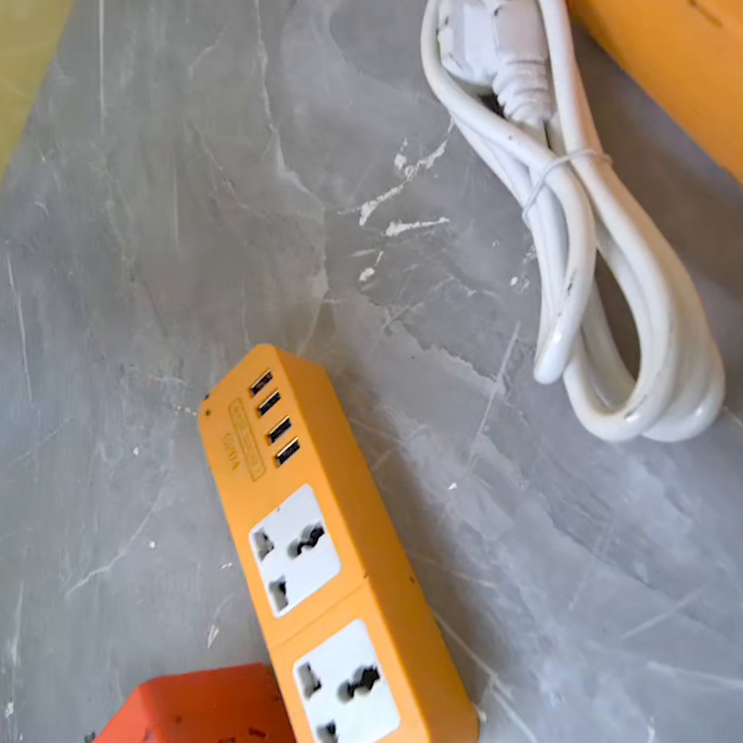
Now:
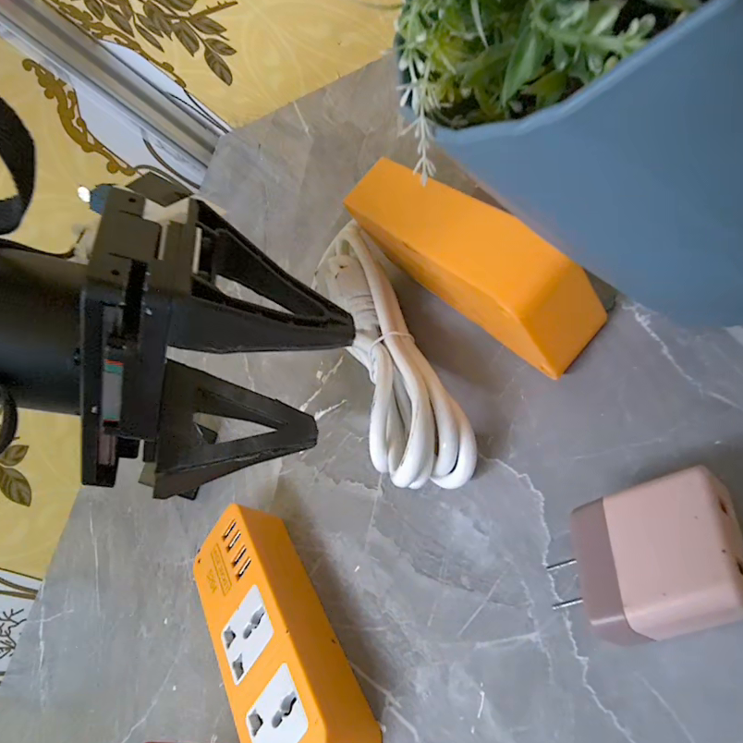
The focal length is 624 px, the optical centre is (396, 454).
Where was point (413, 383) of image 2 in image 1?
[649, 272]
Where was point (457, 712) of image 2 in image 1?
[607, 742]
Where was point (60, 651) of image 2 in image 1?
out of view
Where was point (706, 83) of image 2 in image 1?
out of view
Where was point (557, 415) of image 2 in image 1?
out of view
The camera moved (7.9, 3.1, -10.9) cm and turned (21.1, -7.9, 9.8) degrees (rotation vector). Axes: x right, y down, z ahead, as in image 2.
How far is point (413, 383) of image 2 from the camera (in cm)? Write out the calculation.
Same point in image 1: (649, 272)
Lens distortion: small, but non-square pixels can throw off triangulation
Estimated depth ≈ 27.1 cm
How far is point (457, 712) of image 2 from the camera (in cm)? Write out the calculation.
Same point in image 1: (607, 742)
Lens distortion: small, but non-square pixels can throw off triangulation
Estimated depth ≈ 24.4 cm
